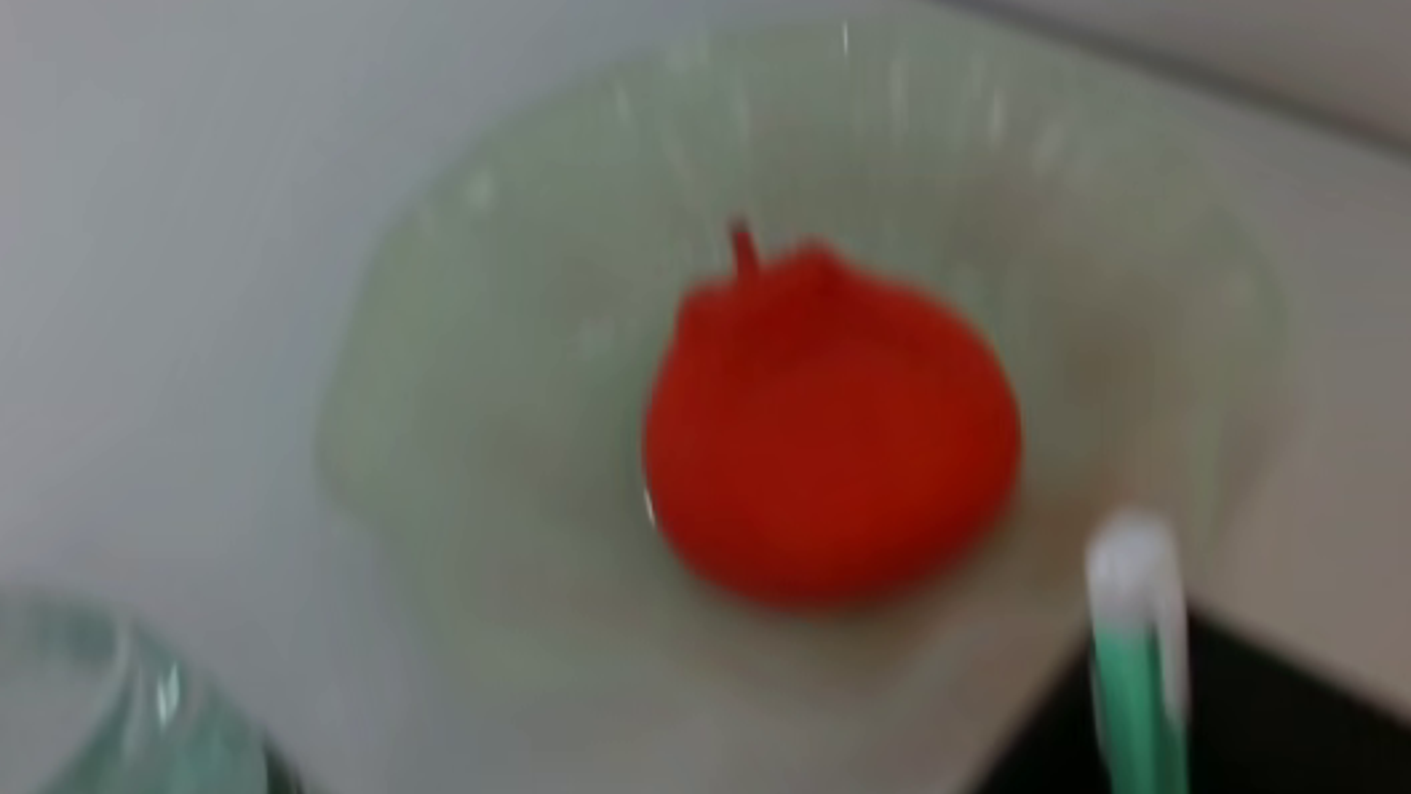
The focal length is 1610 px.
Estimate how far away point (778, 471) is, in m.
0.342
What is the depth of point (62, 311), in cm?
48.9
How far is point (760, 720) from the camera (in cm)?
36.5
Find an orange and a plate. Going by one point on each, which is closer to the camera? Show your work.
Orange: pixel (832, 431), depth ≈ 33.9 cm
Plate: pixel (466, 332), depth ≈ 41.6 cm
Comparison: 33.9 < 41.6
Answer: orange
